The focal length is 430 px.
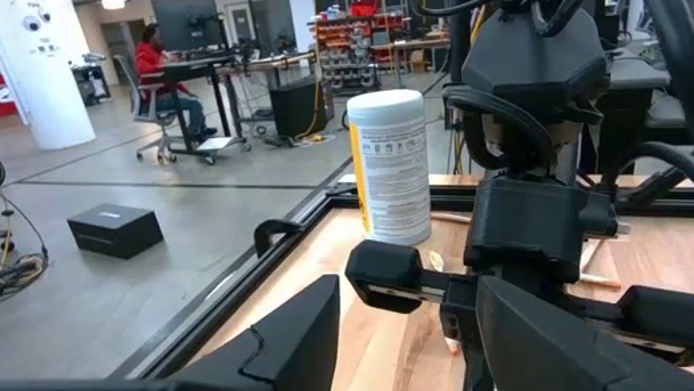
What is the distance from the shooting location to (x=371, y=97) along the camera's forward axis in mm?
585

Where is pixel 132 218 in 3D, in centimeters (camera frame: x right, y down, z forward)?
(-126.3, 14.0, 259.2)

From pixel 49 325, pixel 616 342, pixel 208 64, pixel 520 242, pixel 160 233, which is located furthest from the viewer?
pixel 208 64

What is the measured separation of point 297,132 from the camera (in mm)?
4131

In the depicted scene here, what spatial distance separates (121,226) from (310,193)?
119.4cm

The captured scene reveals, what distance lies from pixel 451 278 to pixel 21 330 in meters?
2.410

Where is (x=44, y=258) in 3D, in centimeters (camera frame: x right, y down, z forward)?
(-180.6, 38.0, 263.1)

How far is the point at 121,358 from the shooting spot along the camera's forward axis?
1729 millimetres

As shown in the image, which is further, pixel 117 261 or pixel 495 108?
pixel 117 261

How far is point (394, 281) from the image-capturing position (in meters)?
0.244

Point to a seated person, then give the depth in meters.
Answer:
[149,57], 3.828 meters

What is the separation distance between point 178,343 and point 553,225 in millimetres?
400

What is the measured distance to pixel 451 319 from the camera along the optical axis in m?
0.222

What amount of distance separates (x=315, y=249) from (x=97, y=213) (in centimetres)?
260.4

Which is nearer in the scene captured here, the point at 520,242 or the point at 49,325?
the point at 520,242

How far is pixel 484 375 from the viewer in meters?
0.202

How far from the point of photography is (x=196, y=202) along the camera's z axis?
319.5 centimetres

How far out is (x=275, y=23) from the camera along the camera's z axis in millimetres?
4856
